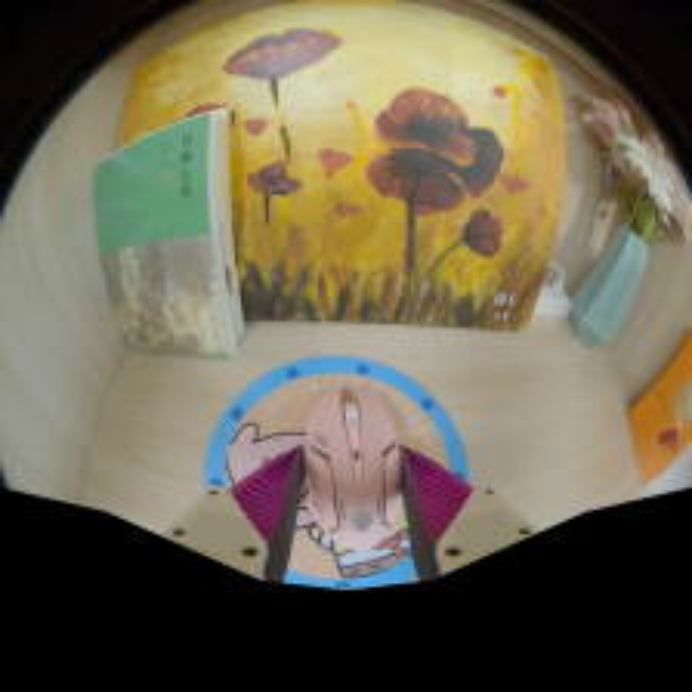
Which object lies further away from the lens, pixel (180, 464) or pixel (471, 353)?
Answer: Pixel (471, 353).
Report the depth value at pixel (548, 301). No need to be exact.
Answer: About 30 cm.
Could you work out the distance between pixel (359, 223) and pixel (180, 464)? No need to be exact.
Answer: About 27 cm.
